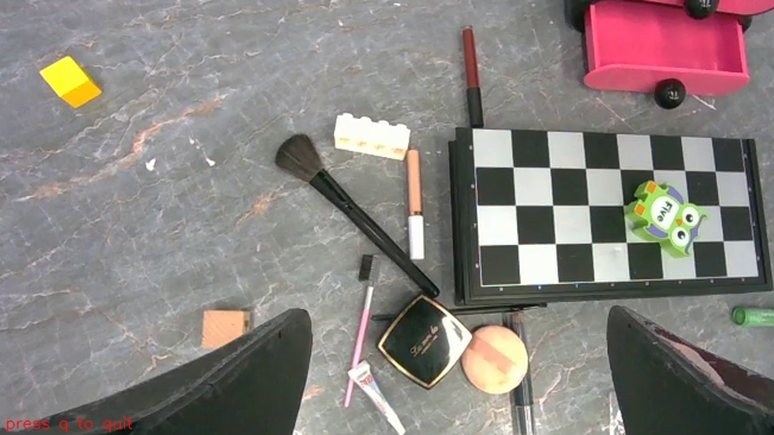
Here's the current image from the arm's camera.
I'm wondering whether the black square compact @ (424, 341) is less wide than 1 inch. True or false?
False
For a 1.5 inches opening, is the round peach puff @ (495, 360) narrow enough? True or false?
False
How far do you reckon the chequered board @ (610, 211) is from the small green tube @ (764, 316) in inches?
8.2
